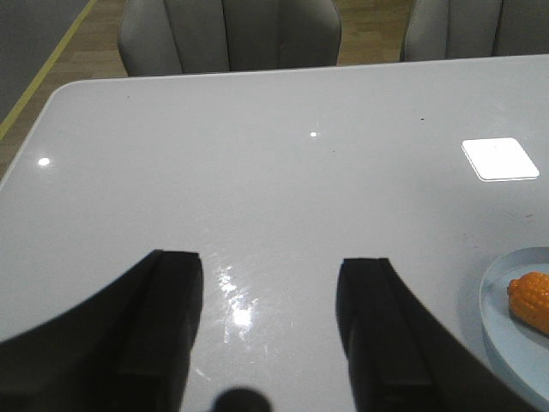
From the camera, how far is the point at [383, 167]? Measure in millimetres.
595
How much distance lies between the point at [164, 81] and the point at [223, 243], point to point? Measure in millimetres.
411
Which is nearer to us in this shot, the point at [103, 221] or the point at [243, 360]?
point at [243, 360]
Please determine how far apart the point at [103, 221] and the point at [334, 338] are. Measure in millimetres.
322
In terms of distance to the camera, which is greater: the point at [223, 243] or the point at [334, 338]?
point at [223, 243]
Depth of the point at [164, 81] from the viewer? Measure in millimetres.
787
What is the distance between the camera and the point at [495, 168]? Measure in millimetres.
584
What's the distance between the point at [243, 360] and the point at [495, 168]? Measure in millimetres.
425
